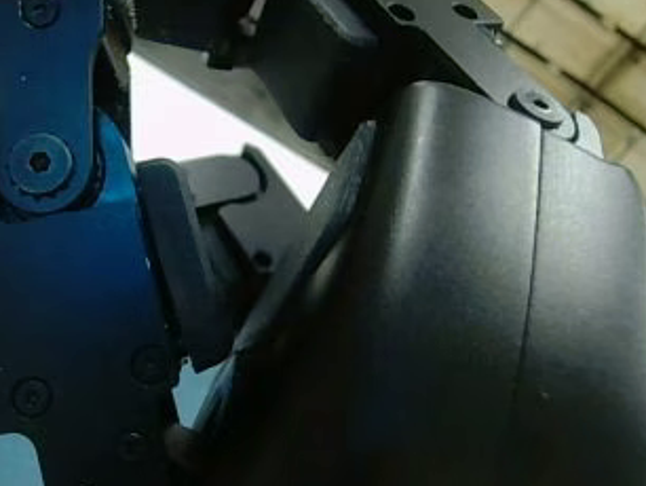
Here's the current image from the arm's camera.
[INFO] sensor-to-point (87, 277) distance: 3 inches
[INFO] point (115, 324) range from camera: 3 inches
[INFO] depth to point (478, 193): 3 inches
